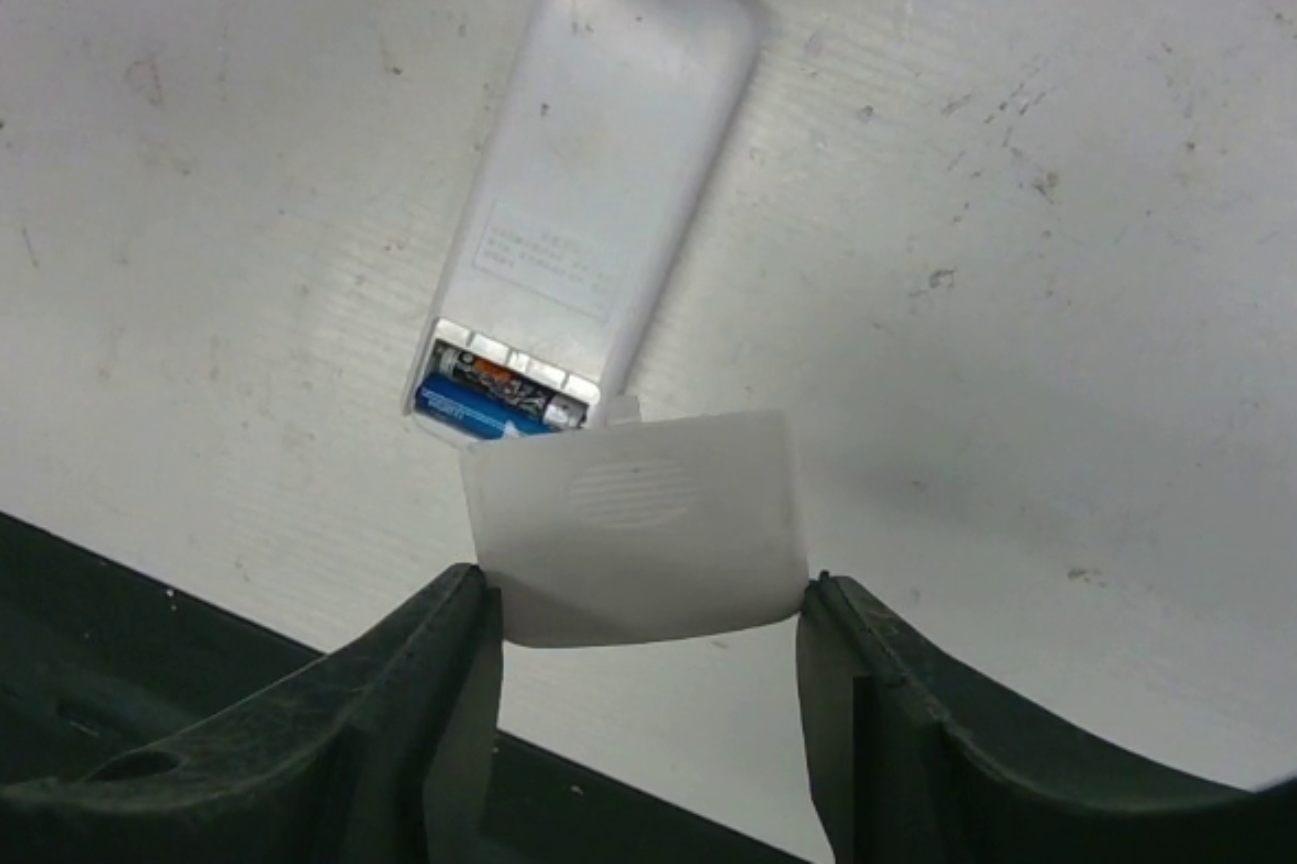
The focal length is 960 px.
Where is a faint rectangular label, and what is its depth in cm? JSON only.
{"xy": [555, 262], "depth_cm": 24.2}
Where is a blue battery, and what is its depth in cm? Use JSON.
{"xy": [451, 401], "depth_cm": 25.9}
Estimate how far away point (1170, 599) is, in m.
0.260
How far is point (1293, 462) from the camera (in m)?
0.246
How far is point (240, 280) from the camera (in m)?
0.274
